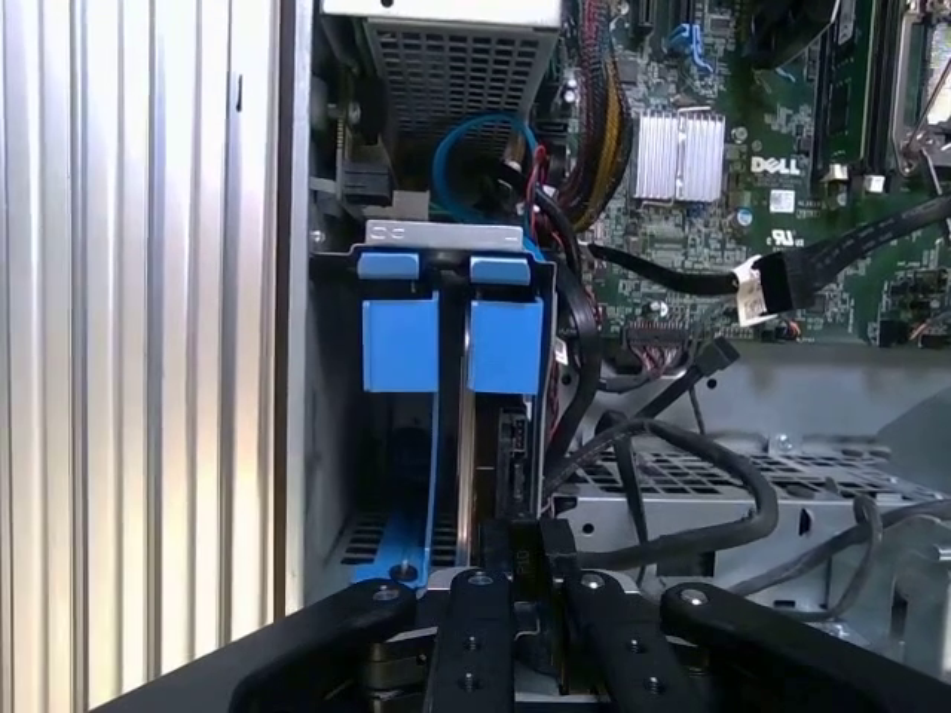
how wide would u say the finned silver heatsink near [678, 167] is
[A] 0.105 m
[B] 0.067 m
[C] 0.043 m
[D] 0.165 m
C
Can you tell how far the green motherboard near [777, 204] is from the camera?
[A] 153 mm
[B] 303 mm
B
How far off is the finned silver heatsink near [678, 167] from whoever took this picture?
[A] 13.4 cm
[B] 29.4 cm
B
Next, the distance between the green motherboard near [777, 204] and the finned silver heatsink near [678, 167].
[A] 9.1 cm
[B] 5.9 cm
B
